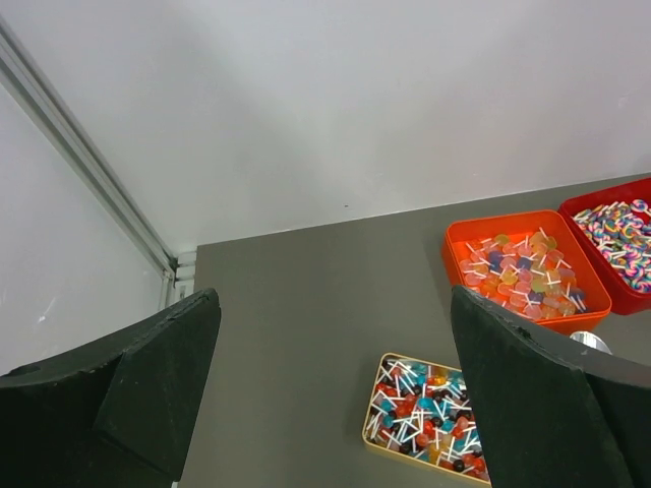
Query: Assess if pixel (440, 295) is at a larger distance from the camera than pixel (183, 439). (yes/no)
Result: Yes.
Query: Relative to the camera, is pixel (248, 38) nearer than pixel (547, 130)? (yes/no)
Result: Yes.
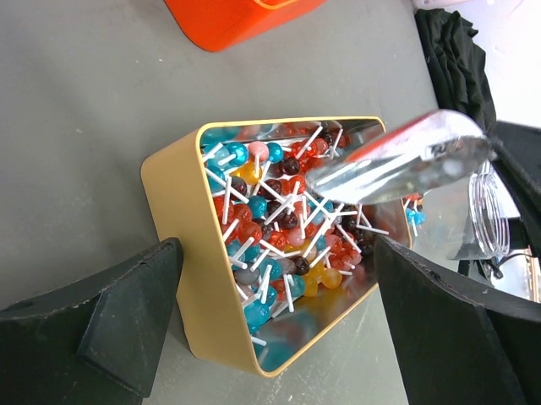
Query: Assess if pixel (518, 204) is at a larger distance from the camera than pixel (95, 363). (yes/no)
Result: Yes.
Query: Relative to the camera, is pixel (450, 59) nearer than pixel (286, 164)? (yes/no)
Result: No.
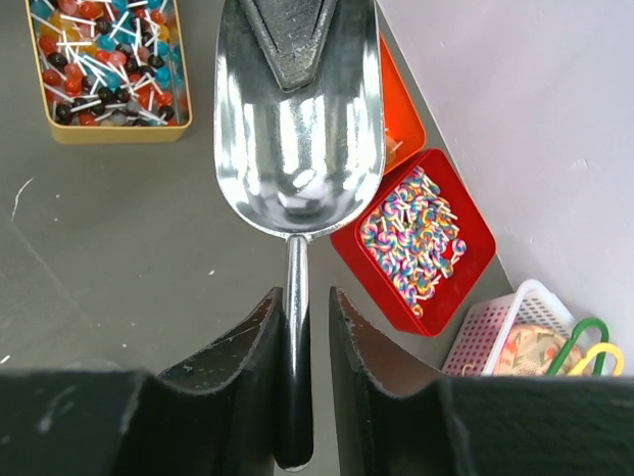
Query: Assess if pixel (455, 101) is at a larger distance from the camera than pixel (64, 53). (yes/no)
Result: Yes.
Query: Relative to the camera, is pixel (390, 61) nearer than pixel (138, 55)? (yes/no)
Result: No.
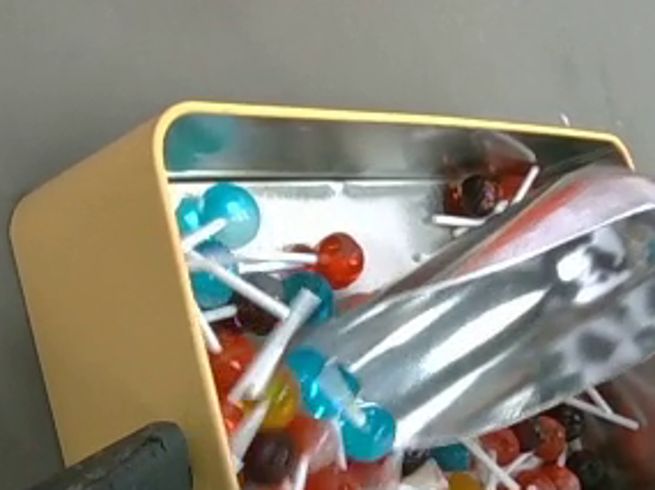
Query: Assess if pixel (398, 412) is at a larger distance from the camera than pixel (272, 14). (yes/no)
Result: No.
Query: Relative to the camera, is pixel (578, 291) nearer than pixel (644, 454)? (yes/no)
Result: Yes.
